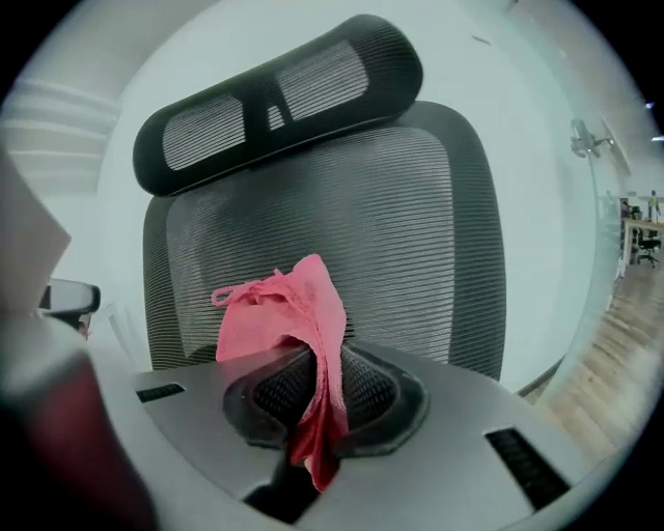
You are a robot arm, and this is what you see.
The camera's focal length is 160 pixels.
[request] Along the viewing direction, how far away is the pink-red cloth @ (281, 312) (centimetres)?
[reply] 10.7 cm.
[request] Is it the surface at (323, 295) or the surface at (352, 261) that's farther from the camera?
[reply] The surface at (352, 261).
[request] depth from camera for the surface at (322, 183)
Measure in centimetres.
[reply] 15.2 cm.
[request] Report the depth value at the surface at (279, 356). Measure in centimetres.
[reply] 7.7 cm.
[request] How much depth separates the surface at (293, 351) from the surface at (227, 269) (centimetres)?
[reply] 7.4 cm.
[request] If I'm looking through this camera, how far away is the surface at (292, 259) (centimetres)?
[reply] 15.1 cm.
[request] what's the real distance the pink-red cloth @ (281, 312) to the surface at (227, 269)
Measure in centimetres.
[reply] 10.1 cm.
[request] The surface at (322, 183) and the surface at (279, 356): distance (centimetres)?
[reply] 15.5 cm.
